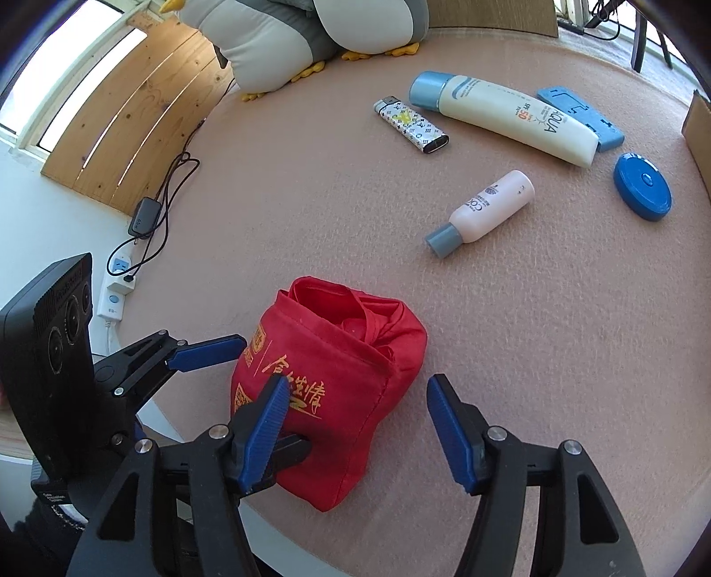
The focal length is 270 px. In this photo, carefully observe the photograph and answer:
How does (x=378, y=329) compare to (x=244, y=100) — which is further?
(x=244, y=100)

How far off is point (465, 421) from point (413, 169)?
0.526 feet

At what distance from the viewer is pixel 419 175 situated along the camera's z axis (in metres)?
0.167

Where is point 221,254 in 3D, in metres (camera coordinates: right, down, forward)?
(-0.131, -0.052, 0.240)

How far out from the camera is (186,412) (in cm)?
22.1

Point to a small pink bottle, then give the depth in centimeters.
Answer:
(484, 213), 12.6 centimeters

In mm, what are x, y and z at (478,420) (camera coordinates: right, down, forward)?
(42, 39, 82)

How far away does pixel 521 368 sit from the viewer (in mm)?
119

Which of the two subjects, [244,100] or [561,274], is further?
[244,100]

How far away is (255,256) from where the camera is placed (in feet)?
0.707

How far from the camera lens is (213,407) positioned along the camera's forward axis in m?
0.203

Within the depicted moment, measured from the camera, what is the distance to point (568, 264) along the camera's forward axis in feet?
0.382

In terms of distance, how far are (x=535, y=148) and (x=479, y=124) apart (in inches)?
1.67

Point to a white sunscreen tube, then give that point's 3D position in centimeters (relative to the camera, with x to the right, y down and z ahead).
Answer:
(507, 116), at (9.6, -12.3, 12.4)

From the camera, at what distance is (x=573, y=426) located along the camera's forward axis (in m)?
0.098

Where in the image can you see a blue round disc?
(641, 187)

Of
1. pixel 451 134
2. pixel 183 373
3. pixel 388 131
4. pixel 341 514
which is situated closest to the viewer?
pixel 341 514

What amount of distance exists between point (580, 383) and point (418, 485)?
103mm

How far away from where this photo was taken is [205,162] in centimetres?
32.4

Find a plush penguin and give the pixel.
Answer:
(302, 31)

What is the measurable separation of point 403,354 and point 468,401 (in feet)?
0.155

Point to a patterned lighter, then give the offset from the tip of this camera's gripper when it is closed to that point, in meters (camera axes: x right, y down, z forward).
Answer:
(410, 124), offset (0.039, -0.172, 0.038)
